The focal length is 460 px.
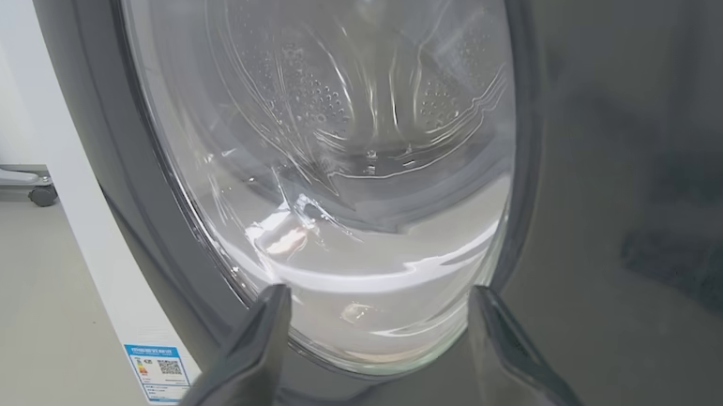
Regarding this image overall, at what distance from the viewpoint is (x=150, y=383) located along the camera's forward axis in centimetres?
56.7

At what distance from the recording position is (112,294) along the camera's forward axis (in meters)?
0.50

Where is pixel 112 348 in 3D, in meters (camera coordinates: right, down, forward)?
(-0.380, 0.222, 0.703)

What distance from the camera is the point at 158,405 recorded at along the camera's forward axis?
1.989 feet

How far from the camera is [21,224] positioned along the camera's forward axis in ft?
3.40

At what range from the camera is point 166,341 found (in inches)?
20.68

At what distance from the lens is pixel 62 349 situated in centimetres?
70.5

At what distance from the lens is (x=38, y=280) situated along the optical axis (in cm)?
85.4

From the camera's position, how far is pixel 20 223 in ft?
3.42

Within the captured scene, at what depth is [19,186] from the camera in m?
1.14
